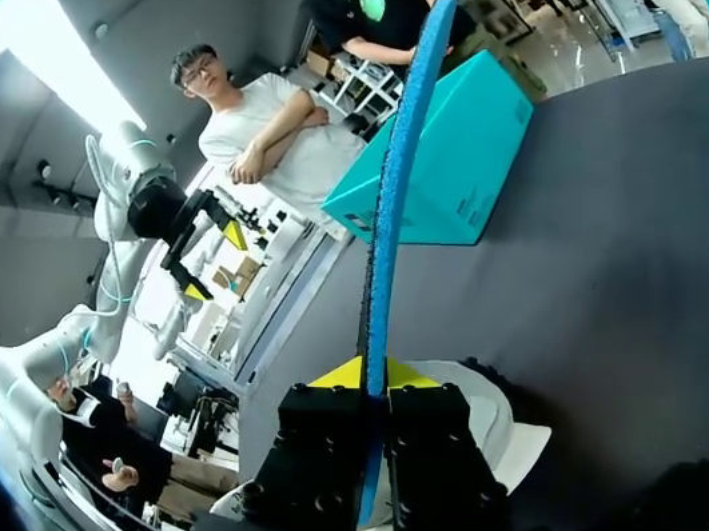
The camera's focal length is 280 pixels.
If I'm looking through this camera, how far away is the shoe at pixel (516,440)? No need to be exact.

13 cm

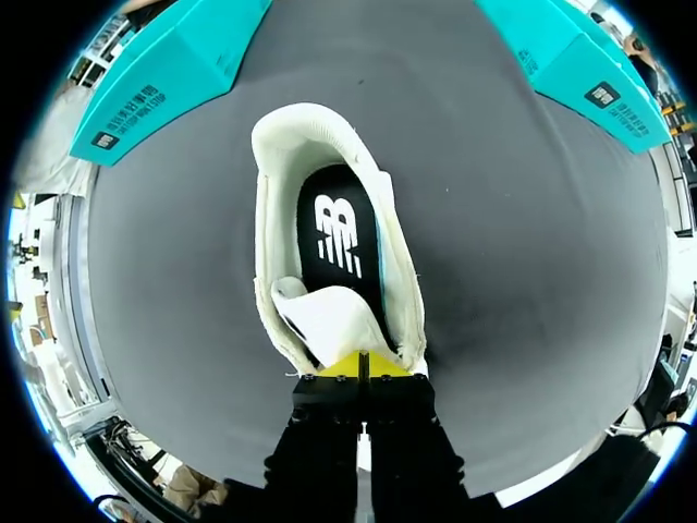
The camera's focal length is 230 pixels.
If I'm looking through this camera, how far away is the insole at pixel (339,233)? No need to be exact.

15 cm

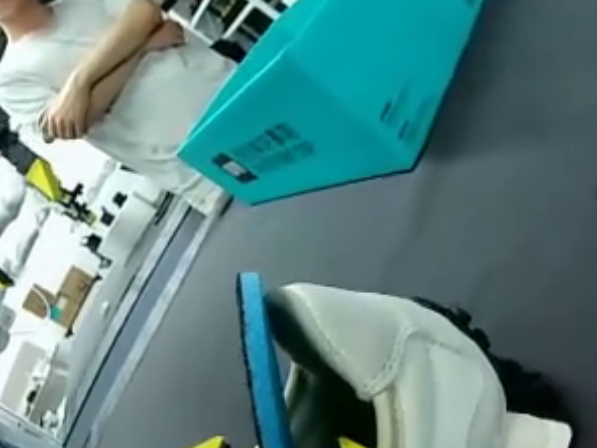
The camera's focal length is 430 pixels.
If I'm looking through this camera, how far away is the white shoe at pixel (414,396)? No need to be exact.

10 cm

